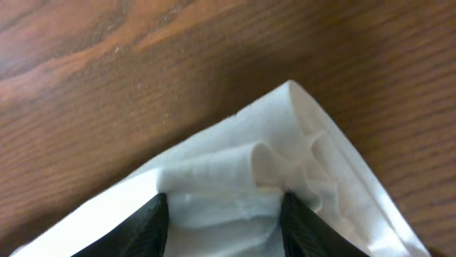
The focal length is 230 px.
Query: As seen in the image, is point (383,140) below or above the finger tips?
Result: above
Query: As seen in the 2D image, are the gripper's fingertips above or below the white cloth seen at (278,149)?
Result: below
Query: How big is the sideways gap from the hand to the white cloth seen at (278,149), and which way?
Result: right: 2.1 cm
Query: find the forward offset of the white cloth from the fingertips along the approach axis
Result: approximately 1.1 cm
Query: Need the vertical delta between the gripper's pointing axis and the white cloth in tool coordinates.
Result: up: 2.4 cm
